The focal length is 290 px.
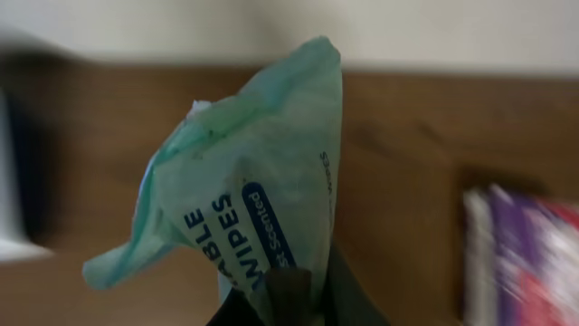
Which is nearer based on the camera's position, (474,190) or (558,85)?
(474,190)

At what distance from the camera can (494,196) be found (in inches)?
12.32

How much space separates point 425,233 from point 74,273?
30.6cm

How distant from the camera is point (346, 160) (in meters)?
0.290

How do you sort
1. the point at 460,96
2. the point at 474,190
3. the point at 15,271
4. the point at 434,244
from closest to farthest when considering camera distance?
the point at 15,271, the point at 434,244, the point at 474,190, the point at 460,96

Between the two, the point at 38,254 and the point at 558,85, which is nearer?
the point at 38,254

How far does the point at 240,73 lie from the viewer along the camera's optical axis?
0.284 metres

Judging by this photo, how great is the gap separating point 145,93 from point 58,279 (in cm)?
15.8

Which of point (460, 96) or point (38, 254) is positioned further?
point (460, 96)

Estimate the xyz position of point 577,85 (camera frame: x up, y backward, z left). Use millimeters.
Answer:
(106, -405, -404)

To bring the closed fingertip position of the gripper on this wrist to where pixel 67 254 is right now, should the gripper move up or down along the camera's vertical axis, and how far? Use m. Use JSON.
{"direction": "down", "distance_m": 0.034}

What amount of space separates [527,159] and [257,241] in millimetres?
409

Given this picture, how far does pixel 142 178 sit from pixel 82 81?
0.099 metres

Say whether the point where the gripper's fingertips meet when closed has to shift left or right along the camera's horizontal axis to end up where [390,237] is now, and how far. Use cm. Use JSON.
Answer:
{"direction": "right", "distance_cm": 10.0}

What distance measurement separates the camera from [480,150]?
1.103ft

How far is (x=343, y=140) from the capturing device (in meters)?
0.294

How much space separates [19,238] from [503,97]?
1.668ft

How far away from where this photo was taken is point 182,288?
0.229 meters

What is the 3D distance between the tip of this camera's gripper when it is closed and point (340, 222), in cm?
18.8

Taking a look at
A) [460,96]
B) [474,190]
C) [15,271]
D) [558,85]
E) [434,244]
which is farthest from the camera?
[558,85]

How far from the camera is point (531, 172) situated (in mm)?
348

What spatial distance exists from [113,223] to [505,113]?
44.0 centimetres

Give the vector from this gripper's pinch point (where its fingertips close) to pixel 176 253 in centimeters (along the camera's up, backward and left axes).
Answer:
(-3.8, -14.0, 8.8)

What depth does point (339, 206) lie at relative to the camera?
27.7 centimetres

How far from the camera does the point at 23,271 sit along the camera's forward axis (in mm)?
207

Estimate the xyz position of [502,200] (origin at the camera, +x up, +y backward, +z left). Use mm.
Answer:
(-41, -304, -225)

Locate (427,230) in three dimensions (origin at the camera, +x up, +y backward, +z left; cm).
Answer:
(-6.9, -29.4, -14.2)
